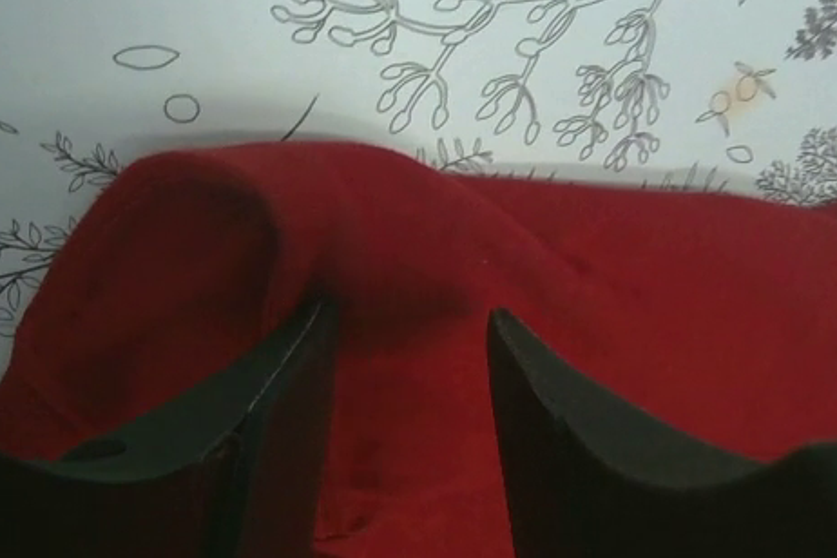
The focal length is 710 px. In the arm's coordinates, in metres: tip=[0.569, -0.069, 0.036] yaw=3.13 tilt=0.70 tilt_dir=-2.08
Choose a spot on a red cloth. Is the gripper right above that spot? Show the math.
Red cloth: at (770, 328)
Going straight down, the gripper lands at: (389, 305)
Error right in the image ≈ 0.116 m
Error up in the image ≈ -0.023 m
Image right, in the arm's axes = (cos(yaw), sin(yaw)) = (cos(3.13), sin(3.13)) = (-1.000, 0.012)
Image up, in the arm's axes = (-sin(yaw), cos(yaw)) = (-0.012, -1.000)
Move = error right × image right + error up × image up = 0.116 × (-1.000, 0.012) + (-0.023) × (-0.012, -1.000) = (-0.116, 0.024) m
New position = tip + move = (0.569, -0.069) + (-0.116, 0.024) = (0.453, -0.045) m
Length of the move = √((-0.116)² + 0.024²) = 0.118 m
Lined up (within 0.02 m)? 0.118 ≥ 0.02, so no
